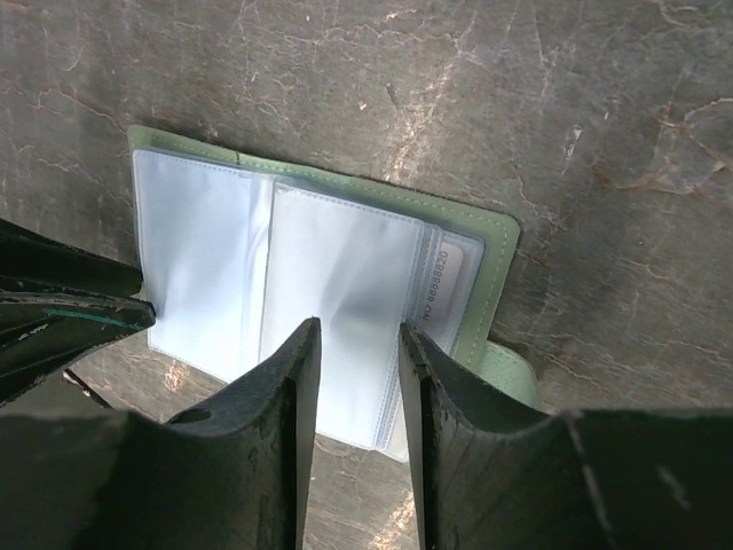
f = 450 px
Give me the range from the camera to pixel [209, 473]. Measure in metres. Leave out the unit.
0.048

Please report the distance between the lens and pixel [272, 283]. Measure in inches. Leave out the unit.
6.8

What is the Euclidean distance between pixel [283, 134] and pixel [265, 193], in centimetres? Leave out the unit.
2.2

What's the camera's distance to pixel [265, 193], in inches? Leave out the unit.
6.4

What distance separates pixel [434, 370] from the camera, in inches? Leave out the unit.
3.9

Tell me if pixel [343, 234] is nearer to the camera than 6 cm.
no

